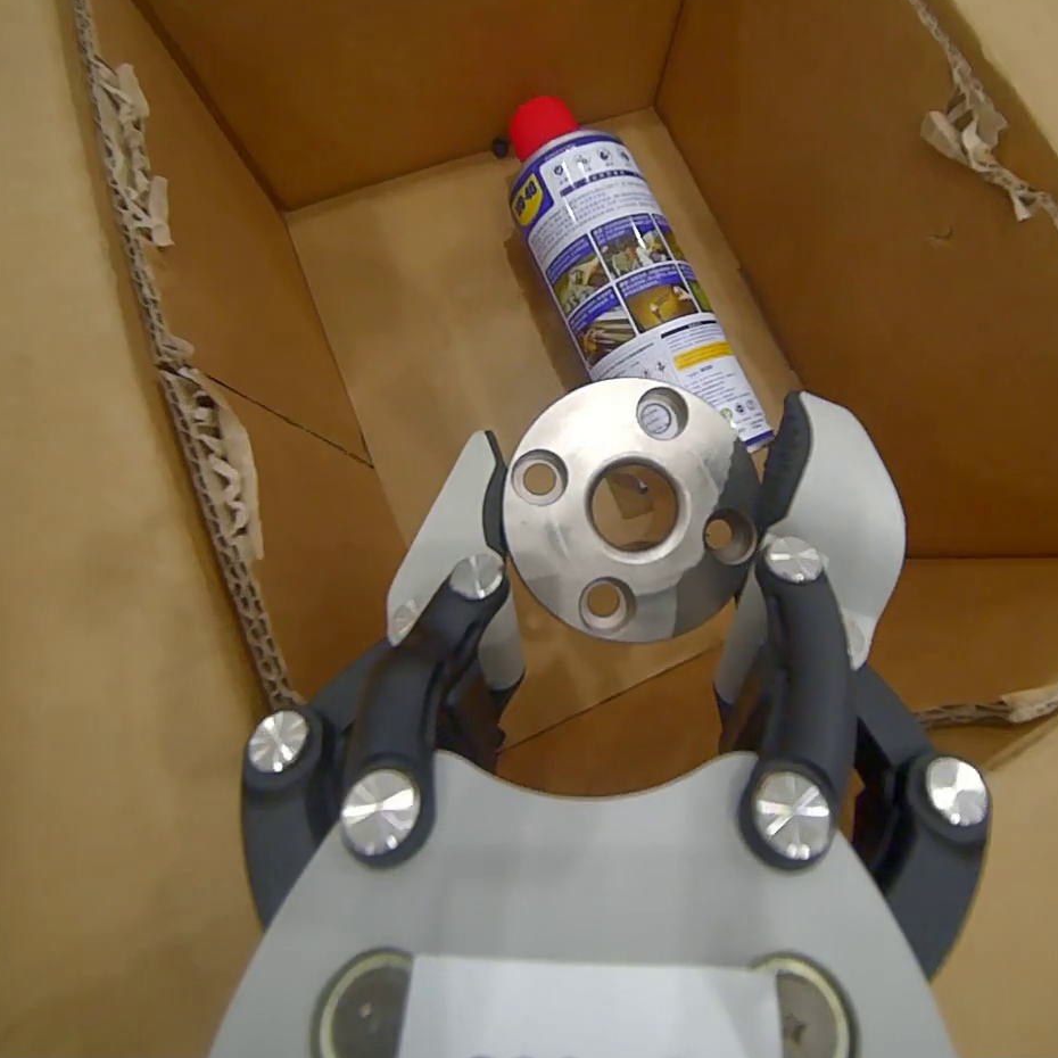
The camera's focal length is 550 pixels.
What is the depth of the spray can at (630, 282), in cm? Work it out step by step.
True size: about 5.9 cm
Endpoints: (561, 318), (684, 256)
Apparent size = sqrt((684 - 561)^2 + (318 - 256)^2) = 138 px
Depth = focal length * true size / apparent size = 550 * 5.9 / 138 = 23.5 cm
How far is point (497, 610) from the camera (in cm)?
9.1
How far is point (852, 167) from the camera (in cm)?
20.3
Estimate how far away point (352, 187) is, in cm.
27.9
